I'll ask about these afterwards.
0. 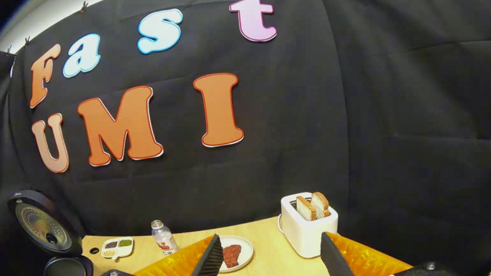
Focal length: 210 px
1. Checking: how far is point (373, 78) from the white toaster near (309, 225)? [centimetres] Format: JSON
{"answer_cm": 65.1}
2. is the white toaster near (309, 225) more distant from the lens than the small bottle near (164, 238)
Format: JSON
{"answer": false}
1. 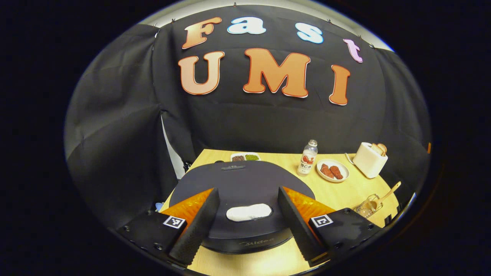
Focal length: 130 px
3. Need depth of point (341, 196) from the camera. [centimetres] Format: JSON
{"answer_cm": 33.6}
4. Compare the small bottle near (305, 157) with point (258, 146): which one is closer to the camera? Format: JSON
{"answer": "small bottle near (305, 157)"}
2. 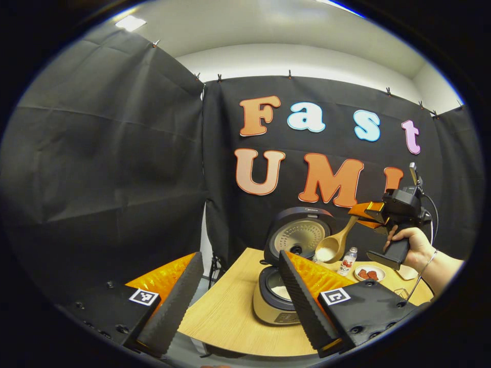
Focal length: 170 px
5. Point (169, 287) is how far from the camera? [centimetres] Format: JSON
{"answer_cm": 7.9}
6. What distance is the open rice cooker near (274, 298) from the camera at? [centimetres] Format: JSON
{"answer_cm": 33.1}
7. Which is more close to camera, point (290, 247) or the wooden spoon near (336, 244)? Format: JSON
{"answer": "wooden spoon near (336, 244)"}
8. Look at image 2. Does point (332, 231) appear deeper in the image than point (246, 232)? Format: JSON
{"answer": false}
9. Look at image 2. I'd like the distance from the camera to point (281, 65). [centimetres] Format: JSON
{"answer_cm": 93.6}
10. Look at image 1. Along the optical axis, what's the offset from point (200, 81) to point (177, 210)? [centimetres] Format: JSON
{"answer_cm": -53.0}
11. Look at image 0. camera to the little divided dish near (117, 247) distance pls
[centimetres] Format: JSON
{"answer_cm": 58.9}
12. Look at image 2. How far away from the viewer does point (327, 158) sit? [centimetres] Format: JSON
{"answer_cm": 84.3}
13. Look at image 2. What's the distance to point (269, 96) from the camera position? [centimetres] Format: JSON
{"answer_cm": 96.0}
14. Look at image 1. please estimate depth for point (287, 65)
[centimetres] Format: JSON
{"answer_cm": 51.0}
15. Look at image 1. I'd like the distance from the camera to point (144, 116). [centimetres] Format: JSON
{"answer_cm": 55.9}
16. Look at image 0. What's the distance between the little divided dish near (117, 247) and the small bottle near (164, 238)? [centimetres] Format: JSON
{"answer_cm": 30.9}
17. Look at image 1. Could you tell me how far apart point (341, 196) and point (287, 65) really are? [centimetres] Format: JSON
{"answer_cm": 76.0}
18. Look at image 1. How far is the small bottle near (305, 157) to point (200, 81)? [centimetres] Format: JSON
{"answer_cm": 72.2}
